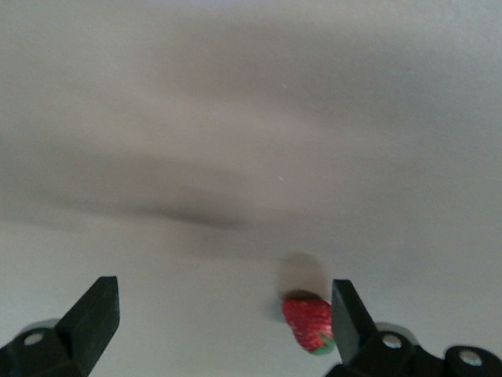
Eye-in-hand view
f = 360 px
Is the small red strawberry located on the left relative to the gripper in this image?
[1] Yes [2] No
2
